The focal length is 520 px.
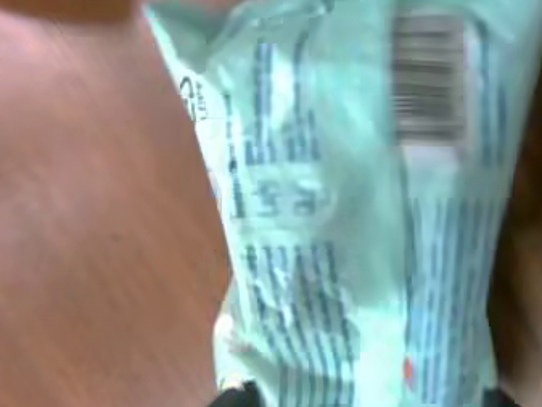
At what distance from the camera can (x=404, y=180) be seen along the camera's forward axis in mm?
81

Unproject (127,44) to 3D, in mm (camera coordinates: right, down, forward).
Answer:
(-40, -45, 159)

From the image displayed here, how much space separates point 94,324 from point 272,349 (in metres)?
0.125

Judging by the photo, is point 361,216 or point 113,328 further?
point 113,328

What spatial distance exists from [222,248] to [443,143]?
94 millimetres

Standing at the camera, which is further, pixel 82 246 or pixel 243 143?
pixel 82 246

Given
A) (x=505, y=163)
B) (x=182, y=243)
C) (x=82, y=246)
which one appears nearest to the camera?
(x=505, y=163)

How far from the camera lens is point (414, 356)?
8.7 cm

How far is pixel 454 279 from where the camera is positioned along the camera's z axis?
0.272 ft

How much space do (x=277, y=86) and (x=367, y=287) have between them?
0.036 m

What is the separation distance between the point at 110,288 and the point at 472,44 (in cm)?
15.3

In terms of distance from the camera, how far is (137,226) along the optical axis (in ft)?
0.578

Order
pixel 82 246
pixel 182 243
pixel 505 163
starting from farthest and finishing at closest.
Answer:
pixel 82 246
pixel 182 243
pixel 505 163

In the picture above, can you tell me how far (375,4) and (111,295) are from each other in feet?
0.479

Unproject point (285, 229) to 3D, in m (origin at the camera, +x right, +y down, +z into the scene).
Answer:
(0.003, 0.004, 0.088)

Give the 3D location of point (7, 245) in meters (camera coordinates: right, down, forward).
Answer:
(-0.099, 0.016, 0.217)

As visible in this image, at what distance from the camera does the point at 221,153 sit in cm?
9.1

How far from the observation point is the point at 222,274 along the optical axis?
0.531 ft

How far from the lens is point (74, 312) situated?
0.674 ft

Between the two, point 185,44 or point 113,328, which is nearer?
point 185,44

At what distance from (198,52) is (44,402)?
196 mm

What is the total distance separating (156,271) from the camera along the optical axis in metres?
0.176

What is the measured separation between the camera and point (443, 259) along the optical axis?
8.2 cm
